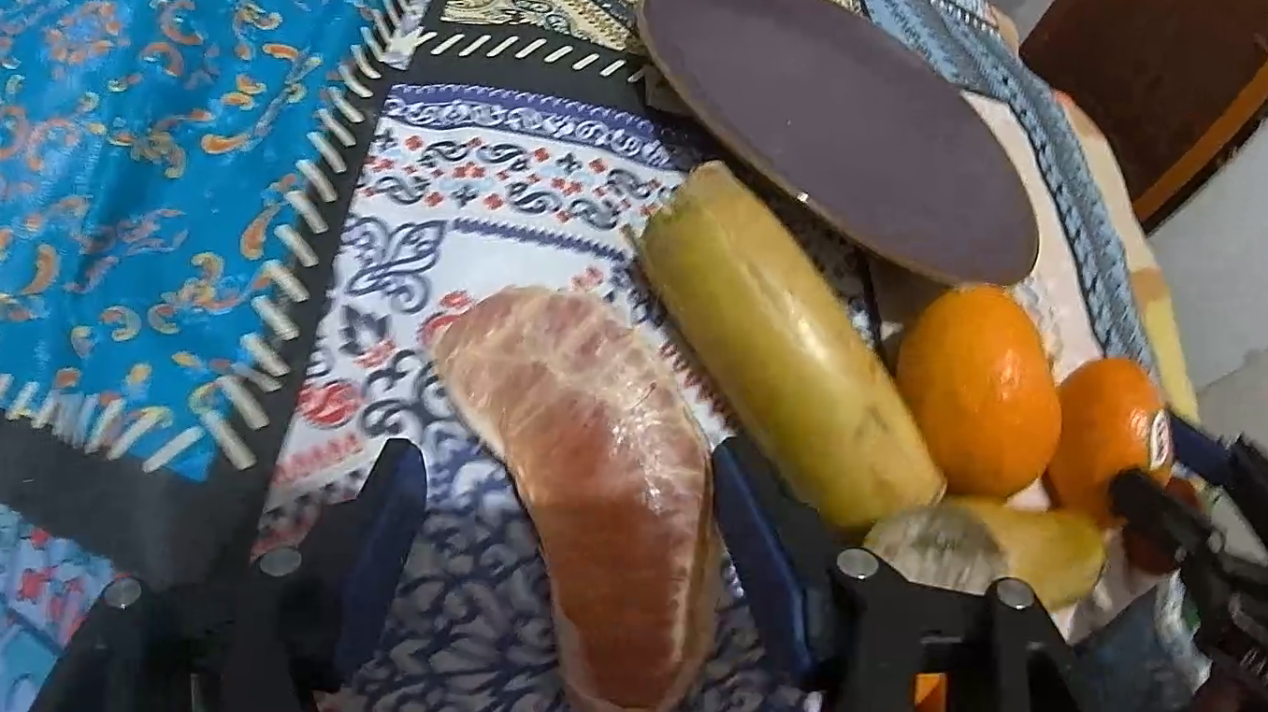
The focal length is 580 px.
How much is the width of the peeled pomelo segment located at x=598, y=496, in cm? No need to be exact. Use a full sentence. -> The physical width of the peeled pomelo segment located at x=598, y=496 comes out to 4 centimetres.
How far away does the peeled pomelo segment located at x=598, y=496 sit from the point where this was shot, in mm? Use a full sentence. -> From the lens, the peeled pomelo segment located at x=598, y=496 is about 105 millimetres away.
